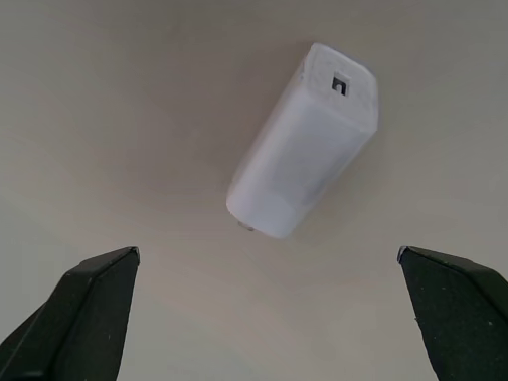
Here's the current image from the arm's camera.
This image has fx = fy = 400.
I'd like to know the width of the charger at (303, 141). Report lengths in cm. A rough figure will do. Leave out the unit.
3
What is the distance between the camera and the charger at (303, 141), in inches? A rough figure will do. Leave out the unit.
5
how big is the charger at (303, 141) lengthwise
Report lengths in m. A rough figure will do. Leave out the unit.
0.06
